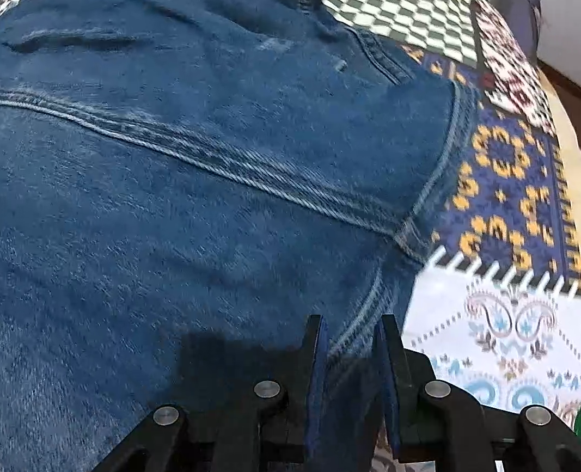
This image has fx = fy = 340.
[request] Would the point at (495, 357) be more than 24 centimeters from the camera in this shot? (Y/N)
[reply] N
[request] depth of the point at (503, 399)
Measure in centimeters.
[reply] 11.5 centimeters
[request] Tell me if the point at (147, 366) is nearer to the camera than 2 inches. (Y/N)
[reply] N
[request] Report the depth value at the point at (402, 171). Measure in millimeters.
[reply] 139 millimeters
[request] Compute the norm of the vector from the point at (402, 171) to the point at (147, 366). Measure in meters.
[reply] 0.129 meters
